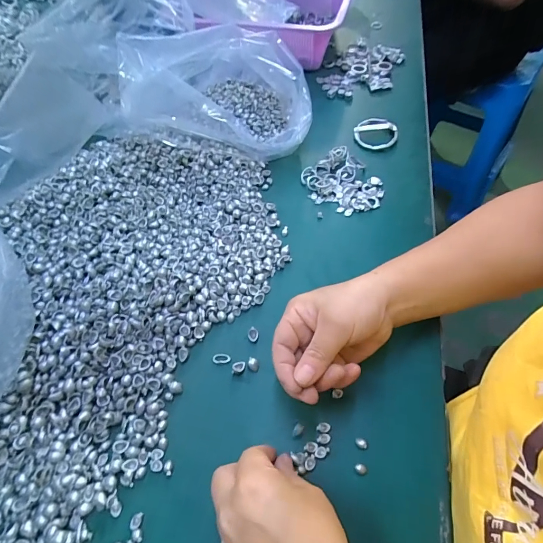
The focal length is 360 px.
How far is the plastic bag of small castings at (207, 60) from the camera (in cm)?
47.4
